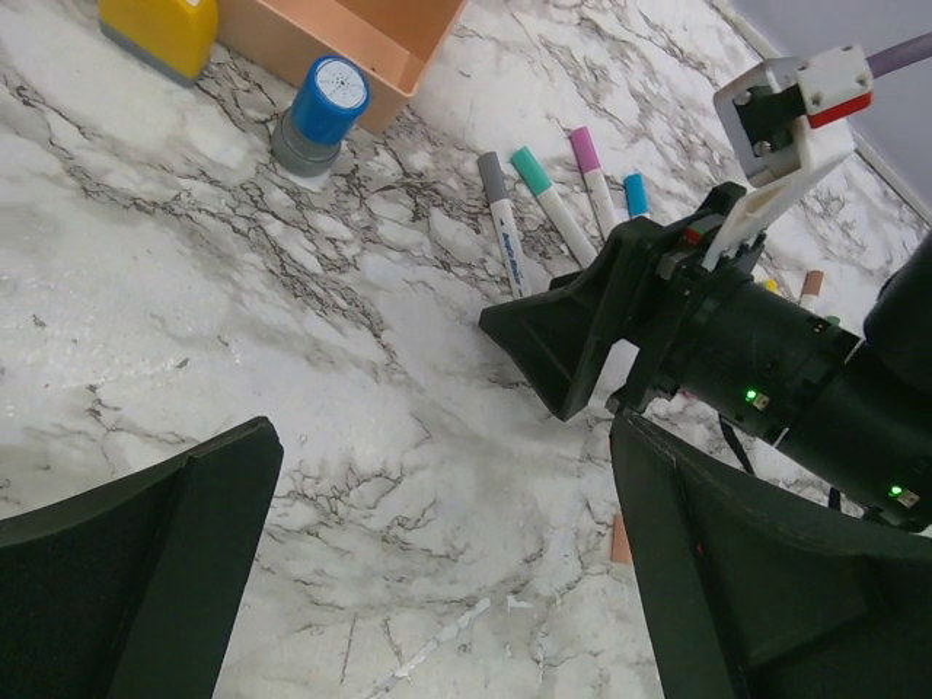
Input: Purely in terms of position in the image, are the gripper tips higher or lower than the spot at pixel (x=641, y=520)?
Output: higher
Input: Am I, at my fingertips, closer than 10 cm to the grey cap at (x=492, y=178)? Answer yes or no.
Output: no
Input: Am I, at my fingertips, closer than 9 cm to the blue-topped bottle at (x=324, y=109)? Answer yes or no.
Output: no
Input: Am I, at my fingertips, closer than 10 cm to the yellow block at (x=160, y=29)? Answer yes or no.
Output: no
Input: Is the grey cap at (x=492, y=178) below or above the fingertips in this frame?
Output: above
